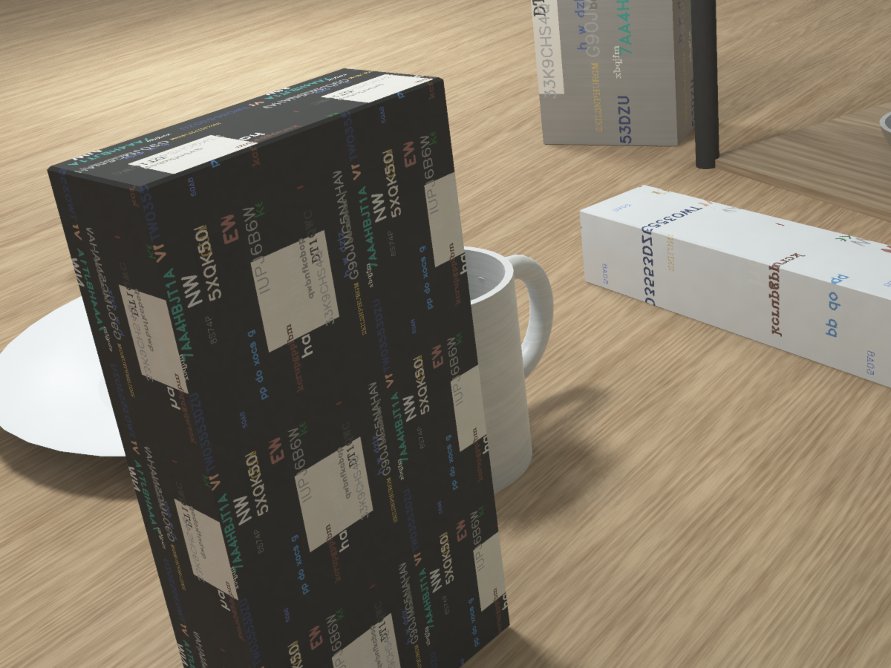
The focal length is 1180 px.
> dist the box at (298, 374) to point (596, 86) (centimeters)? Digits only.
57.3
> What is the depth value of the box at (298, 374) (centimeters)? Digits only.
28.5
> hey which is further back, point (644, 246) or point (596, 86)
point (596, 86)
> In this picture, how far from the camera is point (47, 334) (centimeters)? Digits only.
59.6
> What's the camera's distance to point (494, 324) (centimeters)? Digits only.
42.1
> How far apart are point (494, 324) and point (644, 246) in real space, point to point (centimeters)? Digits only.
17.1
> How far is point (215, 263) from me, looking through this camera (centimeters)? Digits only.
26.0
